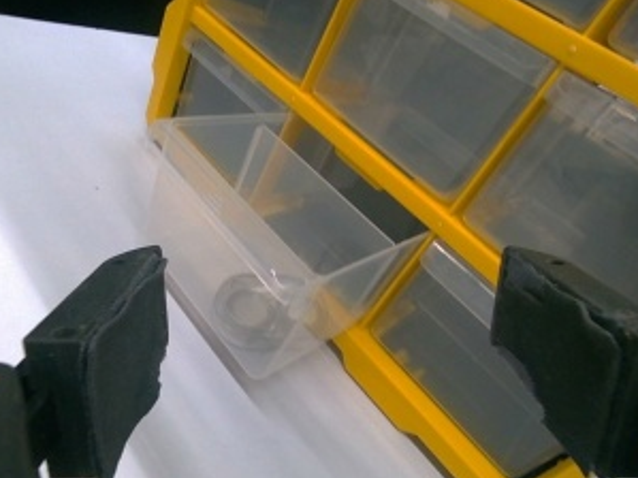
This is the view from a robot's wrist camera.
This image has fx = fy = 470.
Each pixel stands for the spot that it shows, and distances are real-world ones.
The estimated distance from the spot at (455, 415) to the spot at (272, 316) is 5 inches.
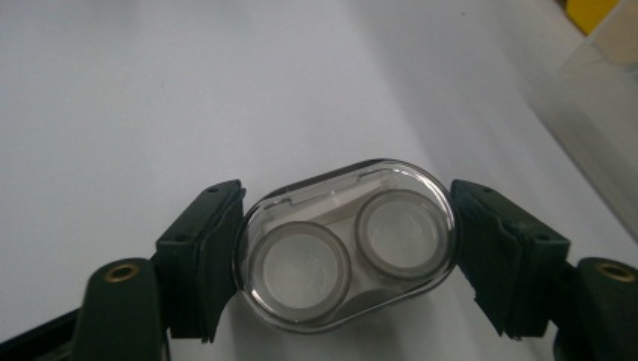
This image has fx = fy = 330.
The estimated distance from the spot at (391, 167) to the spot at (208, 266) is 2 inches.
